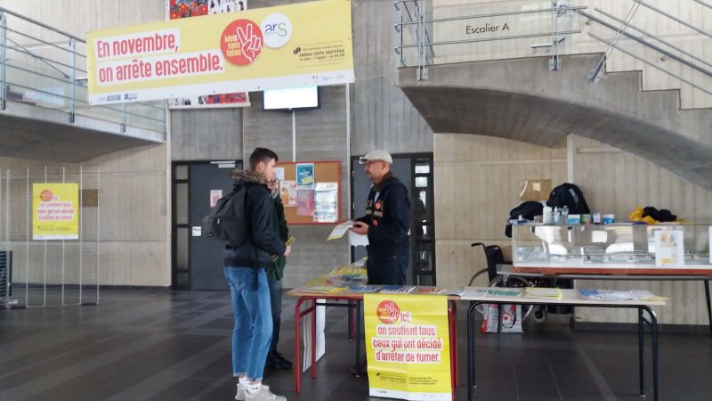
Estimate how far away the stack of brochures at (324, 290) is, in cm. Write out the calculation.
Edge pixels: (301, 289), (346, 289)
Real size ~ 35.4 cm
Size in pixels = 346 - 301 = 45 px
Focal length ~ 540 px
Depth = focal length * real size / size in pixels = 540 * 35.4 / 45 = 424.8 cm
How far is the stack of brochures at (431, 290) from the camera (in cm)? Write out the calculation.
Edge pixels: (416, 290), (446, 290)
Real size ~ 23.4 cm
Size in pixels = 446 - 416 = 30 px
Depth = focal length * real size / size in pixels = 540 * 23.4 / 30 = 421.2 cm
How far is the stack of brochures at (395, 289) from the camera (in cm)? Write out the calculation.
Edge pixels: (380, 289), (414, 289)
Real size ~ 26.2 cm
Size in pixels = 414 - 380 = 34 px
Depth = focal length * real size / size in pixels = 540 * 26.2 / 34 = 416.1 cm
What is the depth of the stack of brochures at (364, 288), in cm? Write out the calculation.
Edge pixels: (349, 287), (379, 289)
Real size ~ 23.3 cm
Size in pixels = sqrt((379 - 349)**2 + (289 - 287)**2) = 30 px
Depth = focal length * real size / size in pixels = 540 * 23.3 / 30 = 419.4 cm
